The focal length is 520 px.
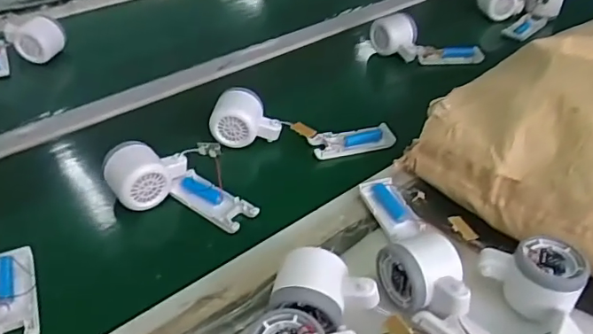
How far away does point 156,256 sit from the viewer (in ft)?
1.898

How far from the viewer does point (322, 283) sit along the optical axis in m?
0.406

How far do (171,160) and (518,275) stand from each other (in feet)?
1.196

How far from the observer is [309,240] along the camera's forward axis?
0.515 m

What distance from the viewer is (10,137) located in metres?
0.638

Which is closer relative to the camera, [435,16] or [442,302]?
[442,302]

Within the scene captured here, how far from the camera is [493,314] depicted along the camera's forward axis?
46.1 cm

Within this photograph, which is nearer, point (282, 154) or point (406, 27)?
point (282, 154)

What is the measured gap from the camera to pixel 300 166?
61.5 cm

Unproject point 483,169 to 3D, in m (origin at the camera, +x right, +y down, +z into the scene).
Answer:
(0.186, 0.003, 0.511)

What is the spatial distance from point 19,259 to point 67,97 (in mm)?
358

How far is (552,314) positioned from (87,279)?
47.1cm

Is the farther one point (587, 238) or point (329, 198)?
point (329, 198)

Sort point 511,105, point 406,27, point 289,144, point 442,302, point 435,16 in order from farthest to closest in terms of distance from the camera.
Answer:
point 435,16 > point 406,27 > point 289,144 > point 511,105 > point 442,302

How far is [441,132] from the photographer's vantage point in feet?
1.782

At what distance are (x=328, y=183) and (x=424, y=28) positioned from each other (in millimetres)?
776

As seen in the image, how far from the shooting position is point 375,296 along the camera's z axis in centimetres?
40.2

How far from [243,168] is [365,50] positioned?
1.010 ft

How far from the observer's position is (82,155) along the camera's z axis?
2.116ft

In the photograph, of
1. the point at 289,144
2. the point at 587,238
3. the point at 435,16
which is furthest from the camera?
the point at 435,16

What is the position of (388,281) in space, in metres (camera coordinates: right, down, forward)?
(0.081, 0.101, 0.452)

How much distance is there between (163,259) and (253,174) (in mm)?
158

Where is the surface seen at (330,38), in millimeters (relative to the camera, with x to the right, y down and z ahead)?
(55, -211, 846)
